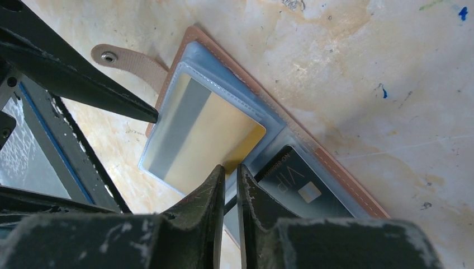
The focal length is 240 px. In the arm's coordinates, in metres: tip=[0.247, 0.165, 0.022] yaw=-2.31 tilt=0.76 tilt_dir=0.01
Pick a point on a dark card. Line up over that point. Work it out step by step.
Dark card: at (287, 177)
Spot straight below the gripper: (241, 162)
Error right in the image ~ 0.036 m
Error up in the image ~ 0.004 m
Image right, in the arm's axes = (cos(yaw), sin(yaw)) = (cos(-2.31), sin(-2.31)) = (-0.674, -0.739)
Image up, in the arm's axes = (-sin(yaw), cos(yaw)) = (0.739, -0.674)
Move = error right * image right + error up * image up = 0.036 * (-0.674, -0.739) + 0.004 * (0.739, -0.674) = (-0.021, -0.029) m
Goal = tip + move = (0.247, 0.165) + (-0.021, -0.029) = (0.226, 0.136) m
Distance to move = sqrt((-0.021)**2 + (-0.029)**2) = 0.036 m
Lined up already (within 0.02 m)? 0.036 >= 0.02, so no
